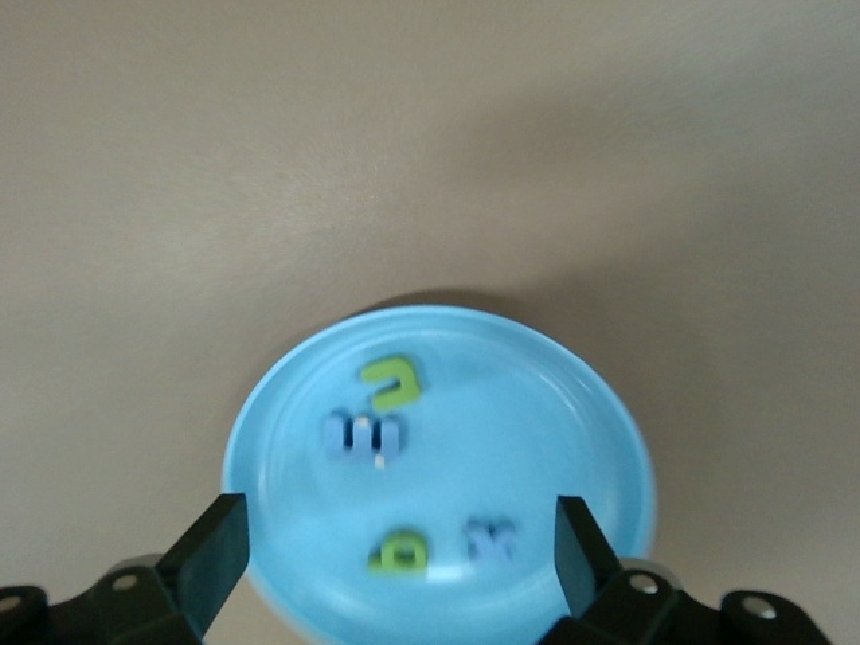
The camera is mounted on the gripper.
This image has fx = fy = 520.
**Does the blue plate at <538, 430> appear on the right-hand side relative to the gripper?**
yes

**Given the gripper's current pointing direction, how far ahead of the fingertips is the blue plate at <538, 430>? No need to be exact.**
9 cm

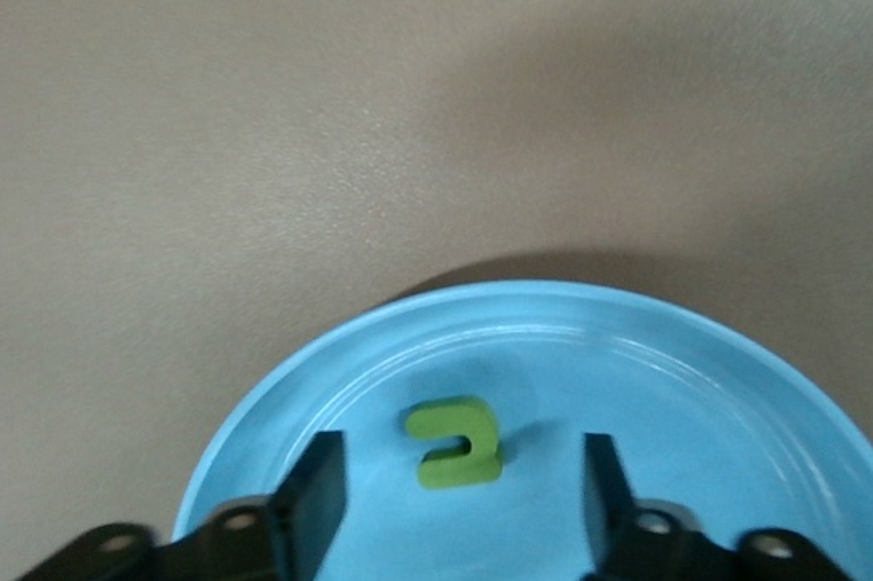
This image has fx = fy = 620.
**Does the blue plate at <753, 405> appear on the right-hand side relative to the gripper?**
yes

